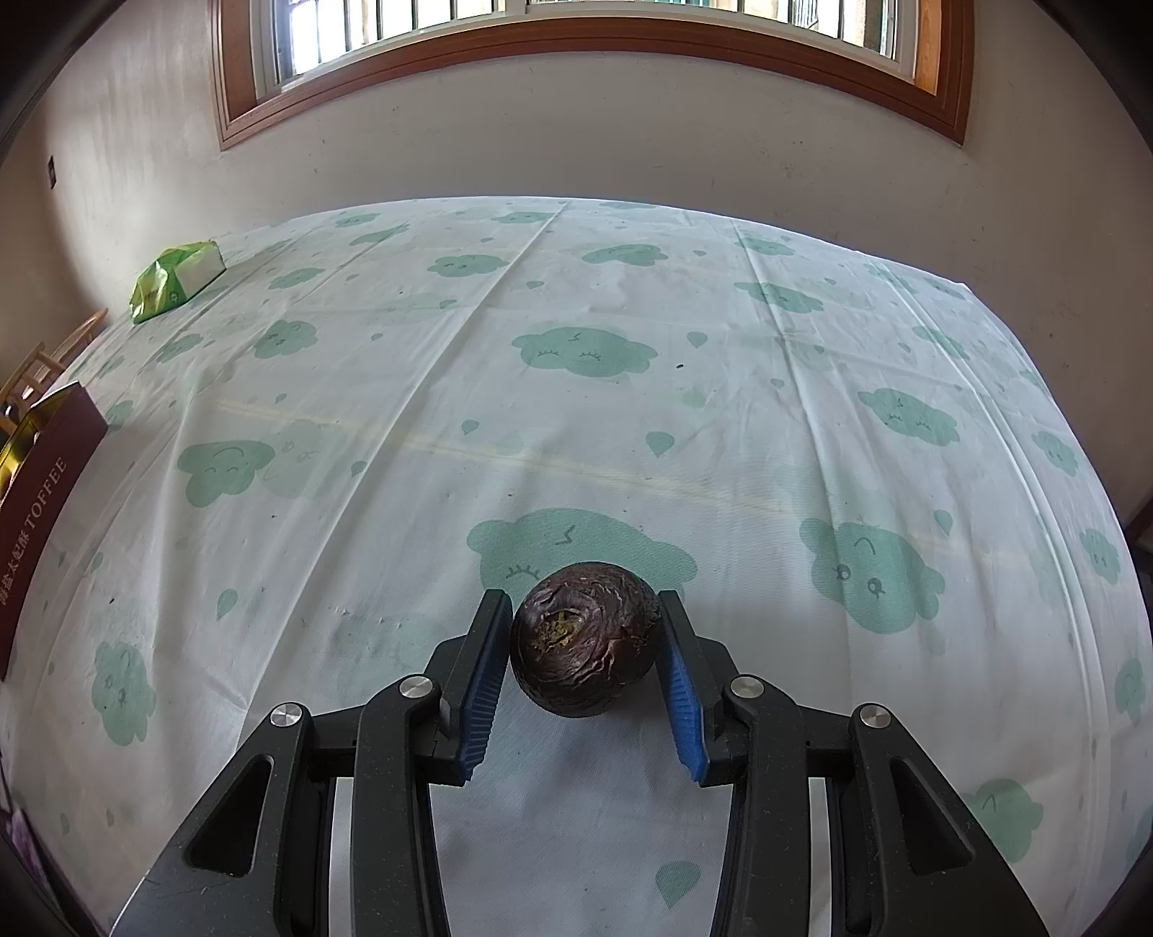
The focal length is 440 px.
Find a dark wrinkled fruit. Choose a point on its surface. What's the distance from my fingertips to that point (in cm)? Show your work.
Where the fingertips would meet: pixel (582, 610), depth: about 12.9 cm
Dark wrinkled fruit: pixel (586, 629), depth: about 9.7 cm
Forward = object depth - fingertip depth = 9.7 - 12.9 = -3.2 cm
Right of the fingertips: about 0.1 cm
Down from the fingertips: about -0.5 cm
Straight-line distance = sqrt(forward^2 + right^2 + down^2) = sqrt((-3.2)^2 + 0.1^2 + (-0.5)^2) = 3.2 cm
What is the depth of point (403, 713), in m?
0.07
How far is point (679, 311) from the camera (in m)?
0.25
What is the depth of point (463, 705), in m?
0.07
